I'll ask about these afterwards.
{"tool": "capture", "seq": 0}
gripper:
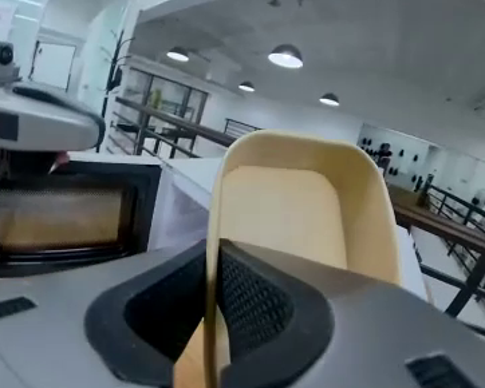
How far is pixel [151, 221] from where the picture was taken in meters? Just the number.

0.368

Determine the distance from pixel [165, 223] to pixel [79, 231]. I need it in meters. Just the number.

0.158

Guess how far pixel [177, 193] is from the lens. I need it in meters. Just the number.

0.364

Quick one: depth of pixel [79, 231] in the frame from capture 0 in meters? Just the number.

0.296

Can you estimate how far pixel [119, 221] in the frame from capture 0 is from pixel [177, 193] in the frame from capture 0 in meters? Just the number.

0.119

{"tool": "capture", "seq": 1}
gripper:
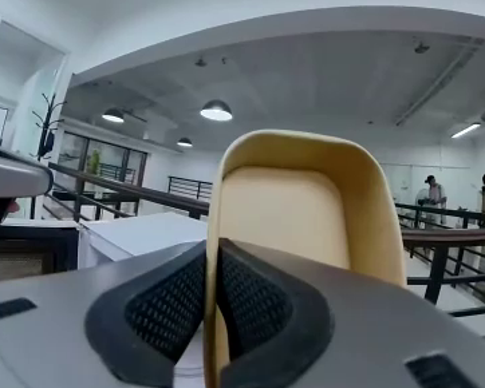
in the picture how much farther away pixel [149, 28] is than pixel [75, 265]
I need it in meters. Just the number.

0.949

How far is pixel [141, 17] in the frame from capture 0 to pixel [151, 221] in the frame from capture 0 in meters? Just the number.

2.805

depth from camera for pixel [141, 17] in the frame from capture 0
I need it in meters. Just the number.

1.711

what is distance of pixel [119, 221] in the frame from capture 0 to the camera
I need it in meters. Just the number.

0.335

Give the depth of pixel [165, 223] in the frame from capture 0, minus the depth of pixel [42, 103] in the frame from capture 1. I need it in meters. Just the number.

-1.143

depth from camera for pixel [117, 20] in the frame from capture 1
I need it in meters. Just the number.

1.465

